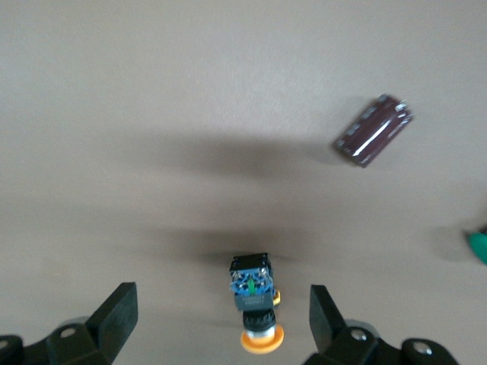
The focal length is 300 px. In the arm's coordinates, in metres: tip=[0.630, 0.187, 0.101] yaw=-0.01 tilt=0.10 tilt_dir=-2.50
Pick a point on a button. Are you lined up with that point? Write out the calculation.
Button: pixel (254, 305)
Spot straight below the gripper: (241, 230)
Gap right in the image ≈ 0.013 m
Gap up in the image ≈ -0.058 m
Image right, in the arm's axes = (cos(yaw), sin(yaw)) = (cos(-0.01), sin(-0.01)) = (1.000, -0.010)
Image up, in the arm's axes = (-sin(yaw), cos(yaw)) = (0.010, 1.000)
Move = gap right * image right + gap up * image up = 0.013 * (1.000, -0.010) + (-0.058) * (0.010, 1.000) = (0.012, -0.058) m
Goal = tip + move = (0.630, 0.187) + (0.012, -0.058) = (0.642, 0.129) m
Length of the move = sqrt(0.012^2 + (-0.058)^2) = 0.059 m
Lined up (within 0.02 m)? 0.059 >= 0.02, so no
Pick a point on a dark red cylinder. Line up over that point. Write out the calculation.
Dark red cylinder: pixel (372, 129)
Spot straight below the gripper: (241, 230)
Gap right in the image ≈ 0.100 m
Gap up in the image ≈ 0.088 m
Image right, in the arm's axes = (cos(yaw), sin(yaw)) = (cos(-0.01), sin(-0.01)) = (1.000, -0.010)
Image up, in the arm's axes = (-sin(yaw), cos(yaw)) = (0.010, 1.000)
Move = gap right * image right + gap up * image up = 0.100 * (1.000, -0.010) + 0.088 * (0.010, 1.000) = (0.101, 0.087) m
Goal = tip + move = (0.630, 0.187) + (0.101, 0.087) = (0.731, 0.274) m
Length of the move = sqrt(0.101^2 + 0.087^2) = 0.133 m
Lined up before the move (within 0.02 m)? 0.133 >= 0.02, so no
